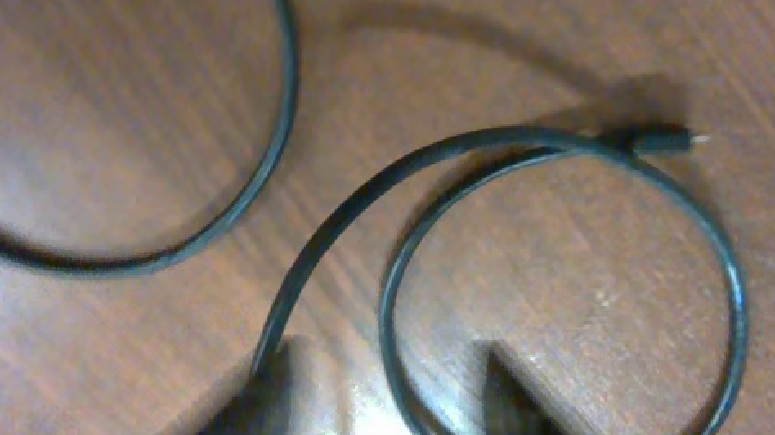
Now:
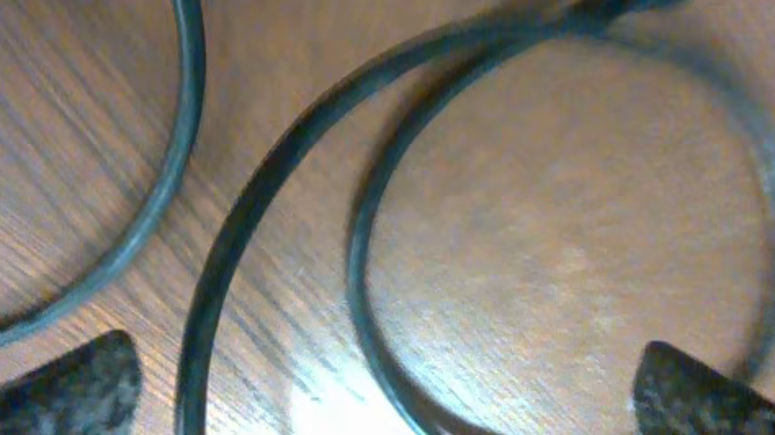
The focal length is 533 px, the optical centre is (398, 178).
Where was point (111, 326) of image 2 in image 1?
[224, 267]
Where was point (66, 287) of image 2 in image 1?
[195, 234]
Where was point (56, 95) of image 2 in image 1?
[199, 99]
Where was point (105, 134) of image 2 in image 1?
[229, 127]
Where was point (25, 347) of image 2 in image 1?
[166, 276]
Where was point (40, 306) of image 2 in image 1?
[177, 247]
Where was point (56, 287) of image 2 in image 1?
[188, 235]
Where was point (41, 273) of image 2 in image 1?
[179, 224]
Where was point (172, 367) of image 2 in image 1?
[263, 301]
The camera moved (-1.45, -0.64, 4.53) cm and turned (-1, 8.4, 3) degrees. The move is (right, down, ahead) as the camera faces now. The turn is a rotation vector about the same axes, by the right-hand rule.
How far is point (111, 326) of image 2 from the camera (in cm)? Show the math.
In image 1: (224, 267)
Lens distortion: small
Without the rotation = (224, 267) rotated by (1, -8.4, -3) degrees = (138, 274)
Shift in y = 274 - 326 = -52 px
Pixels from centre = 274 - 178 = 96 px
Depth = (focal length * move down - pixels from centre * move ahead) / shift = (533 * (-0.64) - 96 * 4.53) / (-52) = (-341.12 - 434.88) / (-52) = -776 / (-52) = 14.9 cm
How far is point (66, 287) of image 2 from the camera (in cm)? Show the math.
In image 1: (195, 234)
Lens distortion: small
Without the rotation = (195, 234) rotated by (1, -8.4, -3) degrees = (103, 242)
Shift in y = 242 - 287 = -45 px
Pixels from centre = 242 - 178 = 64 px
Depth = (focal length * move down - pixels from centre * move ahead) / shift = (533 * (-0.64) - 64 * 4.53) / (-45) = (-341.12 - 289.92) / (-45) = -631.04 / (-45) = 14.0 cm
